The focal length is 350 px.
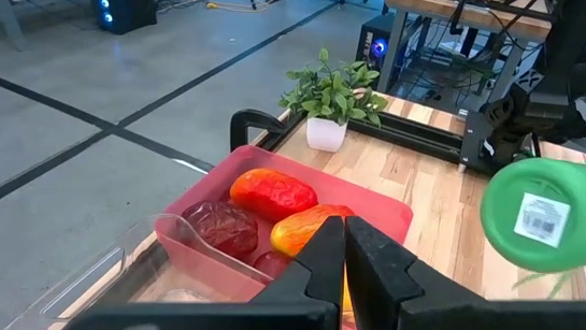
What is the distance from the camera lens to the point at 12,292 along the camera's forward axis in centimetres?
128.7

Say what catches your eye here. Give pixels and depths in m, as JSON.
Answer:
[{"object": "bin", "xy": [372, 196], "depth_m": 0.442}, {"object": "potted plant", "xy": [333, 94], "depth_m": 0.519}]

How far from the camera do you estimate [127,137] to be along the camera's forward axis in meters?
2.06

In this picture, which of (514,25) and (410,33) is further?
(410,33)

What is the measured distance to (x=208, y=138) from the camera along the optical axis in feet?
6.89

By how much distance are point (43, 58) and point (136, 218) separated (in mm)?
1986

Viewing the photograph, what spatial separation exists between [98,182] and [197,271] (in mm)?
1619

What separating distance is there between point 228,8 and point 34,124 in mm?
2683

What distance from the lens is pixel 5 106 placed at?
87.55 inches

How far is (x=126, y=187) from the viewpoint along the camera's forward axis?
1.74m

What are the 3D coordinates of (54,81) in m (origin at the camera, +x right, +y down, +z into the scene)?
(-1.655, -0.582, 2.517)

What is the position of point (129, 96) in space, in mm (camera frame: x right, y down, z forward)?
(-1099, -464, 2420)

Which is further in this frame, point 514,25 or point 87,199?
point 87,199

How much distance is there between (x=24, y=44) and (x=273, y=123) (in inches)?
125.78

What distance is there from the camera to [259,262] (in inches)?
14.97

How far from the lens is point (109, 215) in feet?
5.23

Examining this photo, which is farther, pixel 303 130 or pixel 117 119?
pixel 117 119

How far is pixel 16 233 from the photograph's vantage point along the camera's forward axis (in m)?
1.49
